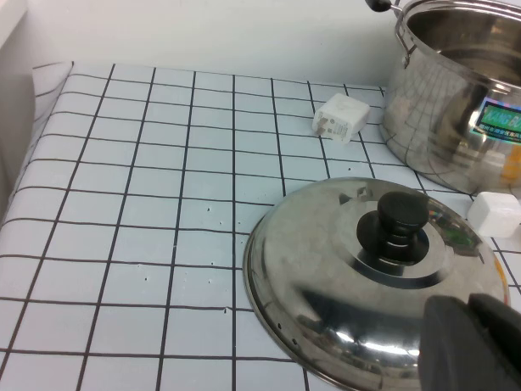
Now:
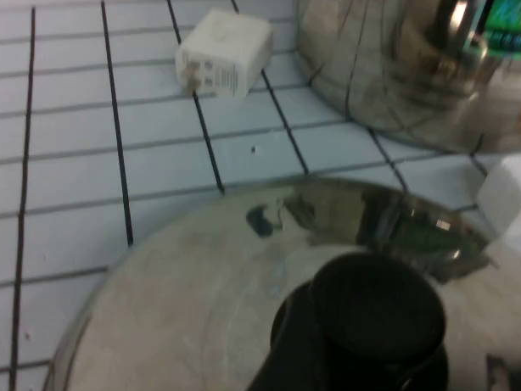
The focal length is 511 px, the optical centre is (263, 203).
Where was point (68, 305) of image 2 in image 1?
[257, 212]
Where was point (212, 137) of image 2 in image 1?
[327, 159]
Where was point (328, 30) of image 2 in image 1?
[402, 115]
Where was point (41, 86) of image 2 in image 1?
[239, 117]
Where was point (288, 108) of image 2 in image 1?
[371, 153]
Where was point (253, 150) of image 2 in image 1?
[349, 169]
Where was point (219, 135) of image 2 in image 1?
[331, 158]
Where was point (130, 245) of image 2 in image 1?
[284, 196]
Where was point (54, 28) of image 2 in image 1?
[245, 89]
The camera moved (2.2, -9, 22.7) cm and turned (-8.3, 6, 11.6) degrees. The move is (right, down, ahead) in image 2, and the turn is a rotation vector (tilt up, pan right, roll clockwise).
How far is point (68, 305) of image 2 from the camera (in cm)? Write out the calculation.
In image 1: (257, 212)
Lens distortion: small
Without the rotation = (257, 212) rotated by (8.3, -6, -11.6) degrees = (198, 144)
Disparity in y = 144 - 305 = -161 px
Pixels from centre = 144 - 203 = -59 px
Depth = (focal length · move down - pixels from centre · move ahead) / disparity = (511 · (-9) - (-59) · 22.7) / (-161) = (-4599 - (-1339.3)) / (-161) = -3259.7 / (-161) = 20.2 cm
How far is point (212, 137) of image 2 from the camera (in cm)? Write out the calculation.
In image 1: (327, 159)
Lens distortion: small
Without the rotation = (327, 159) rotated by (8.3, -6, -11.6) degrees = (256, 77)
Disparity in y = 77 - 137 = -60 px
Pixels from centre = 77 - 203 = -126 px
Depth = (focal length · move down - pixels from centre · move ahead) / disparity = (511 · (-9) - (-126) · 22.7) / (-60) = (-4599 - (-2860.2)) / (-60) = -1738.8 / (-60) = 29.0 cm
